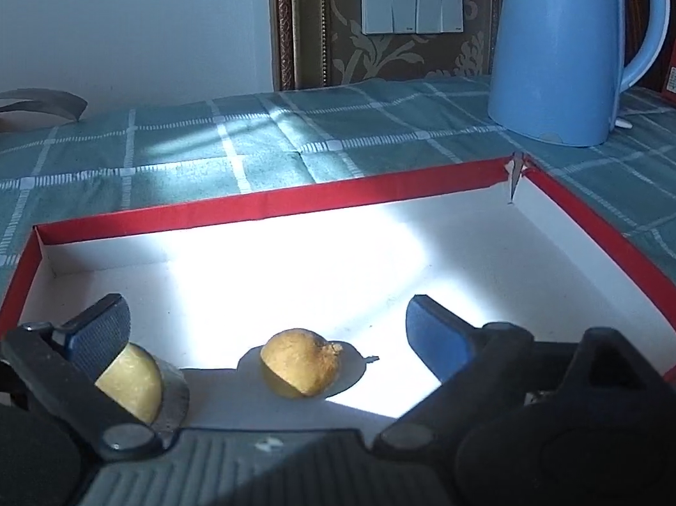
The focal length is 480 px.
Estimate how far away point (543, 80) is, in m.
0.41
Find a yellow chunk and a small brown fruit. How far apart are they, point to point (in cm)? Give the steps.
Yellow chunk: pixel (131, 382), depth: about 15.6 cm
Small brown fruit: pixel (302, 362), depth: about 17.4 cm
Gap across the image: about 6.2 cm
Depth gap = 17.4 - 15.6 = 1.8 cm
Total distance = sqrt(gap across the image^2 + depth gap^2) = sqrt(6.2^2 + 1.8^2) = 6.5 cm
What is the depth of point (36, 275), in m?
0.23
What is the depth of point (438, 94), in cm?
54.8
